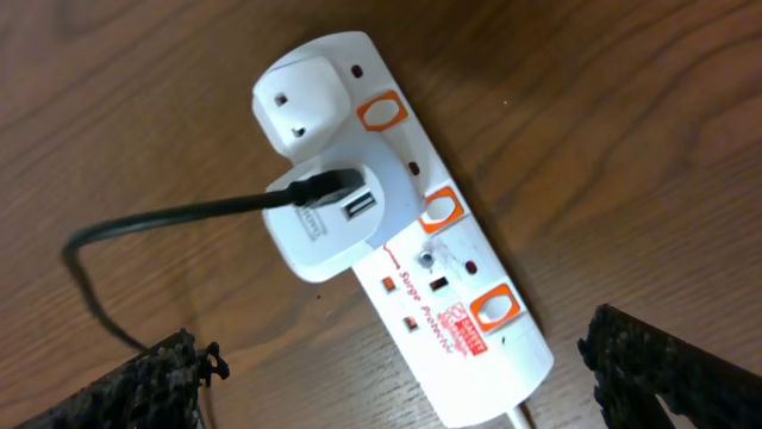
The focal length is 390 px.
Estimate the distance from the fingertips to the orange-rimmed switches @ (438, 211).
(A) 106 mm
(B) 55 mm
-> (A) 106 mm
Are you pointing at the white adapter @ (320, 227) closely enough that the miss is under 50 mm?
(A) No
(B) Yes
-> (B) Yes
how far ahead of the gripper tips is the white adapter @ (320, 227) along its axis
(A) 112 mm
(B) 76 mm
-> (B) 76 mm
